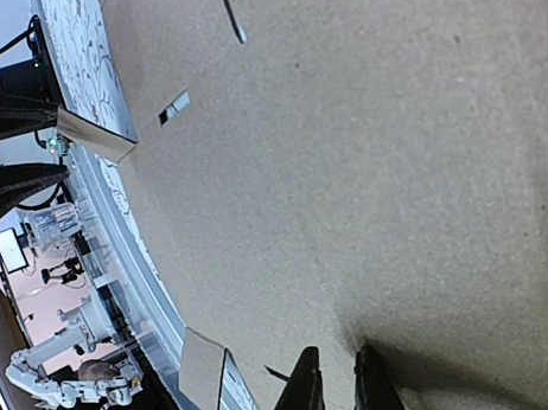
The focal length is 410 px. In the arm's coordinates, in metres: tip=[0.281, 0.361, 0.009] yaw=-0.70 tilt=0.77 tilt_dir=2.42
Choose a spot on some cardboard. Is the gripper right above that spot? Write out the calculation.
Cardboard: at (444, 161)
Where the gripper would land: (351, 352)
Error right in the picture ≈ 0.019 m
Error up in the picture ≈ 0.060 m
Picture right, in the arm's axes = (cos(yaw), sin(yaw)) = (cos(-0.70), sin(-0.70)) = (0.765, -0.644)
Picture up, in the arm's axes = (-sin(yaw), cos(yaw)) = (0.644, 0.765)
Move = error right × picture right + error up × picture up = 0.019 × (0.765, -0.644) + 0.060 × (0.644, 0.765) = (0.053, 0.034) m
Goal = tip + move = (0.281, 0.361) + (0.053, 0.034) = (0.334, 0.395) m
Distance to move = √(0.053² + 0.034²) = 0.063 m
Lined up (within 0.02 m)? 0.063 ≥ 0.02, so no
